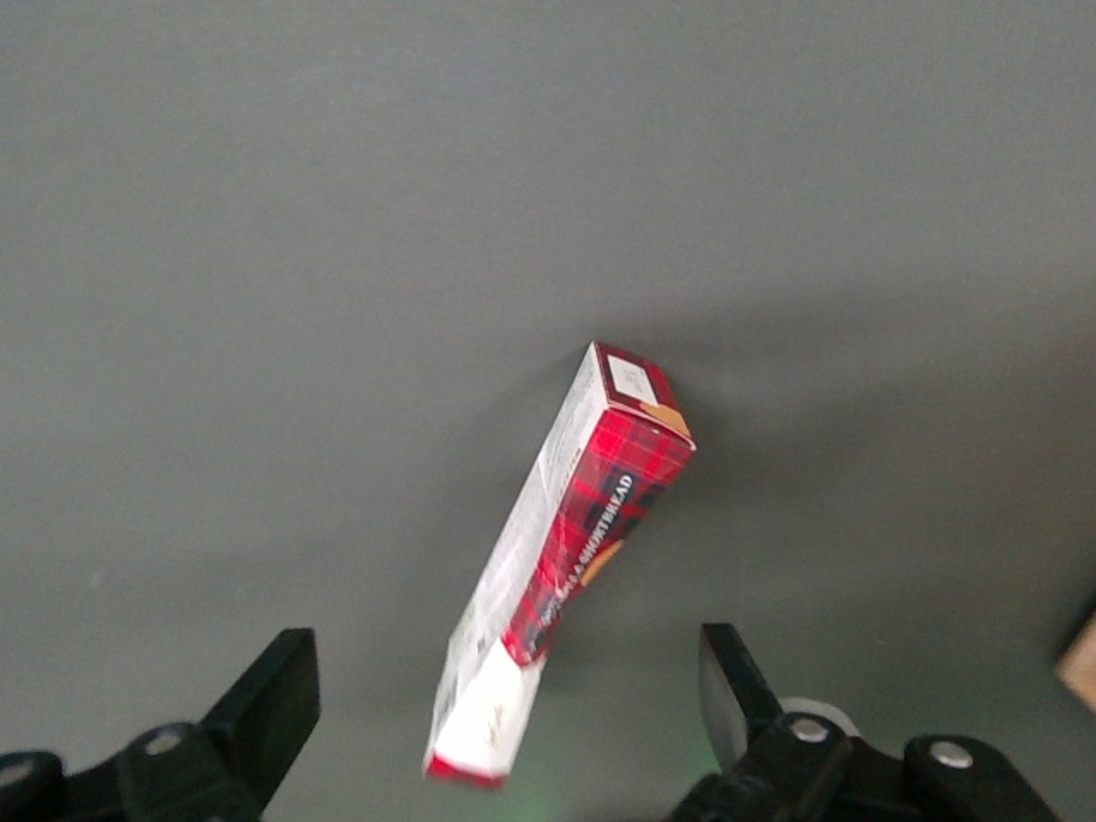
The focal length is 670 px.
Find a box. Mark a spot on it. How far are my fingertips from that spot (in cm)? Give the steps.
Where the fingertips would meet: pixel (503, 632), depth ≈ 16.3 cm
Box: pixel (619, 444), depth ≈ 26.5 cm
Ahead = object depth − fingertip depth = 26.5 − 16.3 = 10.2 cm
Right of the fingertips ≈ 3.9 cm
Down from the fingertips ≈ -4.3 cm
Total distance = √(ahead² + right² + down²) = √(10.2² + 3.9² + (-4.3)²) = 11.7 cm
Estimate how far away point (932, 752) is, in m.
0.096
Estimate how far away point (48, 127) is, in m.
0.302
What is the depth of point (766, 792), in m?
0.083
